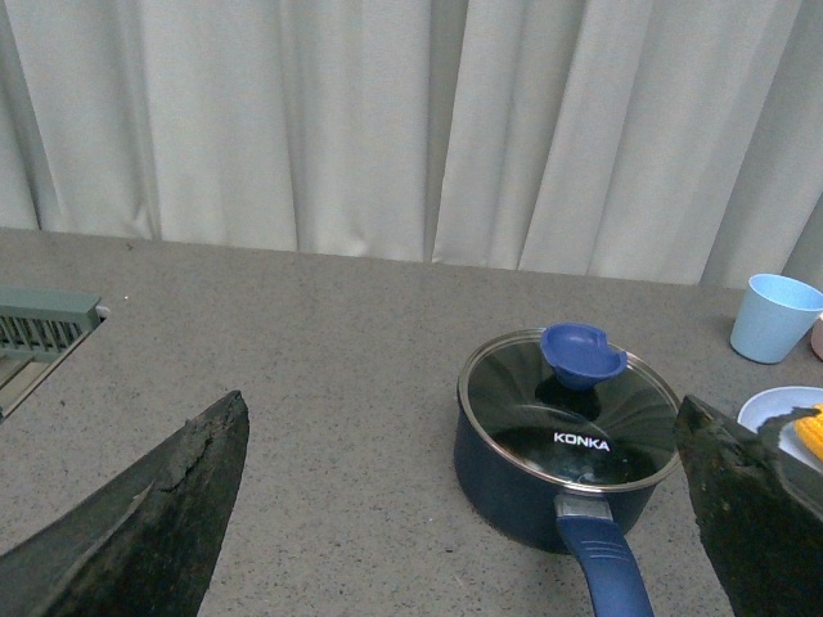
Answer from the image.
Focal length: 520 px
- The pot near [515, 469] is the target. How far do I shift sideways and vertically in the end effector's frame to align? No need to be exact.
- 6 centimeters right / 19 centimeters down
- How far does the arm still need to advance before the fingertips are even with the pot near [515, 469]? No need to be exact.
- about 16 centimeters
